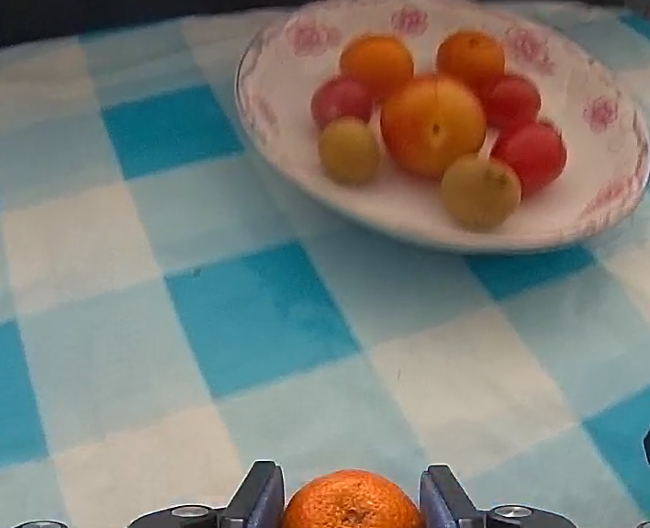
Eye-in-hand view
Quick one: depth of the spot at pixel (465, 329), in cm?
24.4 centimetres.
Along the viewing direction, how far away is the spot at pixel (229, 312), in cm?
24.0 centimetres.
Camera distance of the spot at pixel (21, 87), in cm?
31.4 centimetres.
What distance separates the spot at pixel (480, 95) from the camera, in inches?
12.1 inches.
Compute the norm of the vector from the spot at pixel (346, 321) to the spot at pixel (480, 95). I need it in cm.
13.4 centimetres.
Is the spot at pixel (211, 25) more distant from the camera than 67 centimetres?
No.
